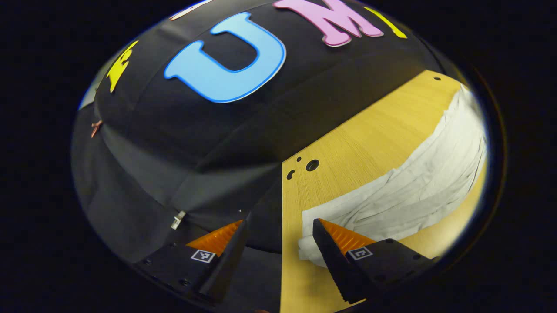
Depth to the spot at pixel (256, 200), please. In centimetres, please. 64.5 centimetres, roughly.
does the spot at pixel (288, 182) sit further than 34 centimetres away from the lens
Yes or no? Yes
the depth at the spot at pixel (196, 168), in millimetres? Its depth is about 510 millimetres.
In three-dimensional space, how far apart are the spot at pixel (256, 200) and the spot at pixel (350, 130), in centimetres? Just about 55.6 centimetres.
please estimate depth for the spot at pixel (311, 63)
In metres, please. Somewhere near 0.298 metres.
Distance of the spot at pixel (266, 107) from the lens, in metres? Estimated at 0.397 metres.
